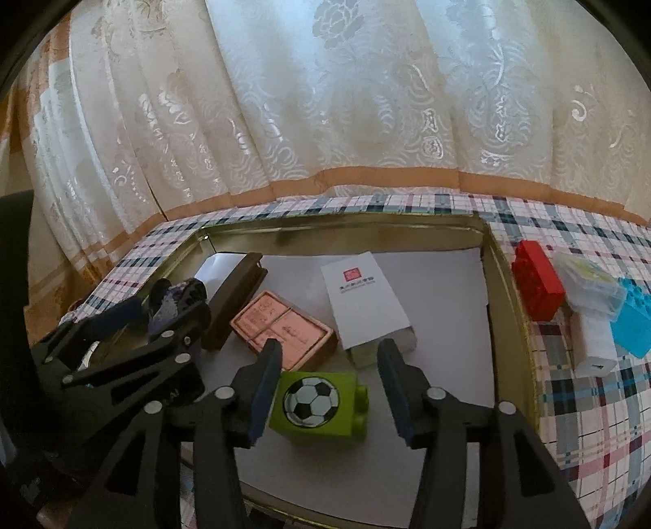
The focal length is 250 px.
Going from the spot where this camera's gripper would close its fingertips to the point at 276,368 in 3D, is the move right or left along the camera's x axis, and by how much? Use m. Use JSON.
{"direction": "left", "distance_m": 0.023}

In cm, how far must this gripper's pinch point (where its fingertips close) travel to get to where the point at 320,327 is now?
2.6

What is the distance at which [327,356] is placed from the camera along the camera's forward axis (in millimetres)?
152

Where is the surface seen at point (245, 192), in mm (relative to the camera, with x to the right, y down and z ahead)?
(-141, -151, 395)

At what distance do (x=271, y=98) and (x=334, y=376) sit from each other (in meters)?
0.331

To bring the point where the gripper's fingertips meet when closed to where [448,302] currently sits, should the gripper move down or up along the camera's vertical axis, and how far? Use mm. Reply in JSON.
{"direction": "up", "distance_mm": 21}

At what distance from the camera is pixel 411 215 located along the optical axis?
0.184 m

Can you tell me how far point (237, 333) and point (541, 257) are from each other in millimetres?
241

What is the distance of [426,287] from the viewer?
7.00 inches

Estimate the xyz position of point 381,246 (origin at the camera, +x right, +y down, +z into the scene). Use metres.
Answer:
(0.046, -0.029, 0.211)

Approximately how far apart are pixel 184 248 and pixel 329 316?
0.177 meters

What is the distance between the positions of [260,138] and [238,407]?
35.0cm

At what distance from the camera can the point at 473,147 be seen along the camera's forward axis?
24.9 centimetres

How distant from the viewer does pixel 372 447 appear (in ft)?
0.354

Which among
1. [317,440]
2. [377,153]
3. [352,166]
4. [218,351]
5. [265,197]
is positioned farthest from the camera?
[265,197]

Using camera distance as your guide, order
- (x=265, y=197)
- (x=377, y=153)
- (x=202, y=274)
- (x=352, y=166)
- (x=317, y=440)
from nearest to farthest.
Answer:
(x=317, y=440)
(x=202, y=274)
(x=377, y=153)
(x=352, y=166)
(x=265, y=197)

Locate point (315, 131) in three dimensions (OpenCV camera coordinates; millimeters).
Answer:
(-18, -214, 313)

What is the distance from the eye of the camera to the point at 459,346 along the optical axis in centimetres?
13.9

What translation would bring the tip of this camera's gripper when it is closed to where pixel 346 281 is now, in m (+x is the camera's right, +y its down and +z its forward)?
(0.011, -0.036, 0.039)

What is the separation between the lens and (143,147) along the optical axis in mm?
352

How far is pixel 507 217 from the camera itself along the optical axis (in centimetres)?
23.8

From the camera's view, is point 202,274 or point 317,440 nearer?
point 317,440

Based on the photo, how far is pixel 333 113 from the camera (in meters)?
0.287

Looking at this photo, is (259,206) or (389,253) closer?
(389,253)

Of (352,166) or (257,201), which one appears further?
(257,201)

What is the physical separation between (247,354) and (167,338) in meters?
0.071

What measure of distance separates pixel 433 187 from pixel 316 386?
0.306 metres
